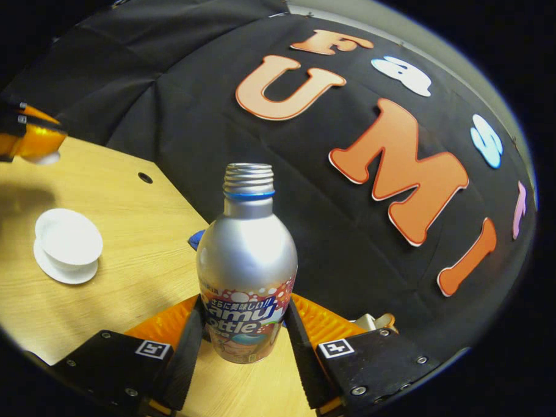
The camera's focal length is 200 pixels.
Q: Checking: how far is the spot at pixel column 176, row 120 from my camera right now, in cm? A rough figure will do.
A: Approx. 51 cm
Q: how far away is the spot at pixel column 399, row 157 from the camera in this shot
I need it in cm. A rough figure will do.
A: Approx. 44 cm
Q: How far does the spot at pixel column 182, row 99 lie from the point of view of this shot, in cm? A rough figure will do.
A: Approx. 48 cm
Q: When you look at this picture and think about how far things are from the camera, which would you say is nearer, the spot at pixel column 217, row 176 or the spot at pixel column 252, row 229?
A: The spot at pixel column 252, row 229
Q: Estimate depth: the spot at pixel column 188, row 147. I need it in cm. A rough figure will do.
A: Approx. 54 cm
Q: how far away is the spot at pixel column 168, row 145 from the camera in this shot
I need it in cm. A rough figure will do.
A: Approx. 54 cm
Q: How far from the spot at pixel column 168, row 145 is the spot at pixel column 217, row 176, in cm? A rough figure will do.
A: Approx. 22 cm
